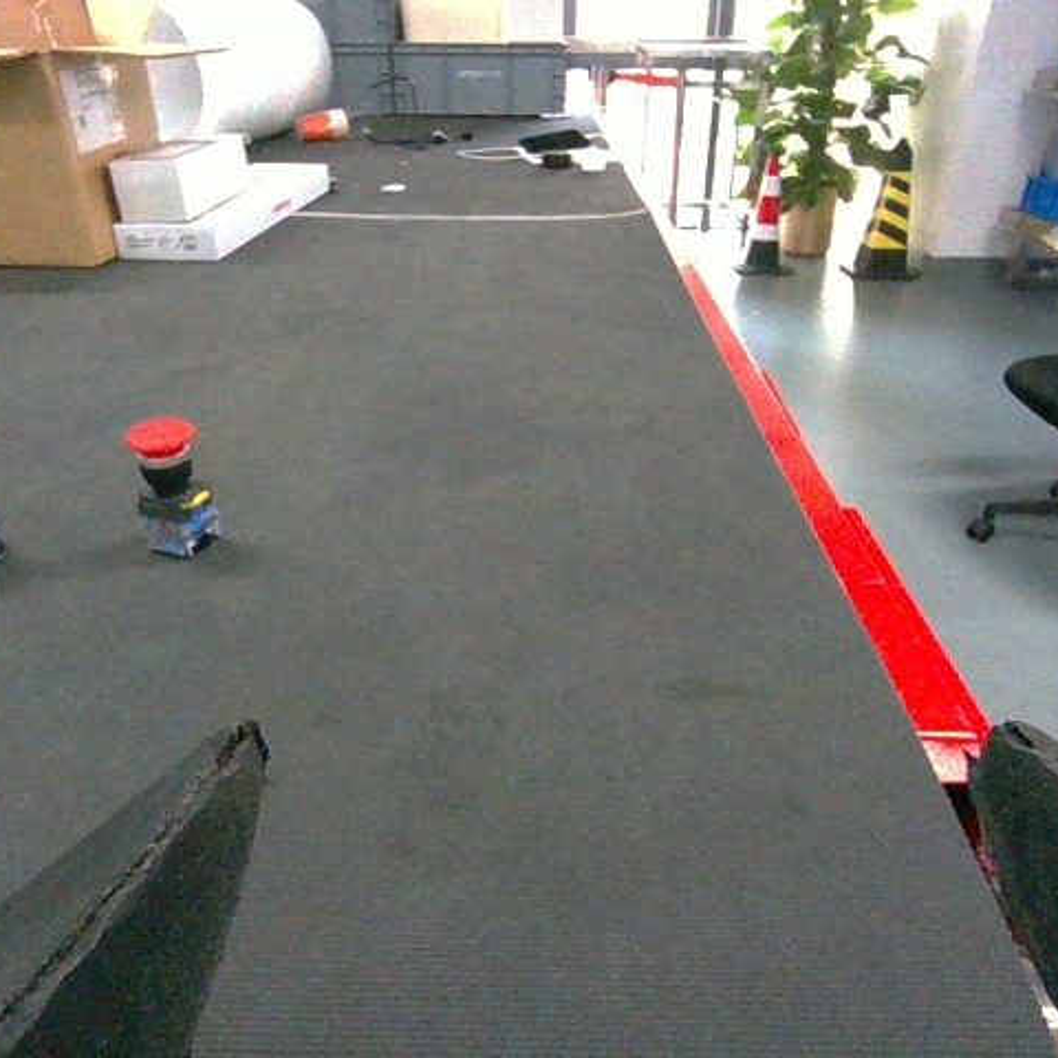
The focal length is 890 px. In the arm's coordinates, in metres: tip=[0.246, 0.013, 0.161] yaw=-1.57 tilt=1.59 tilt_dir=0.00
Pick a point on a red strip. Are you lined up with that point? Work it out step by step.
Red strip: at (942, 706)
Going straight down, the gripper lands: below the image
Error right in the image ≈ 0.190 m
Error up in the image ≈ 0.271 m
Image right, in the arm's axes = (cos(yaw), sin(yaw)) = (cos(-1.57), sin(-1.57)) = (0.001, -1.000)
Image up, in the arm's axes = (-sin(yaw), cos(yaw)) = (1.000, 0.001)
Move = error right × image right + error up × image up = 0.190 × (0.001, -1.000) + 0.271 × (1.000, 0.001) = (0.271, -0.190) m
Target = tip + move = (0.246, 0.013) + (0.271, -0.190) = (0.517, -0.177) m
Distance to move = √(0.271² + (-0.190)²) = 0.331 m
Lined up (within 0.02 m)? 0.331 ≥ 0.02, so no
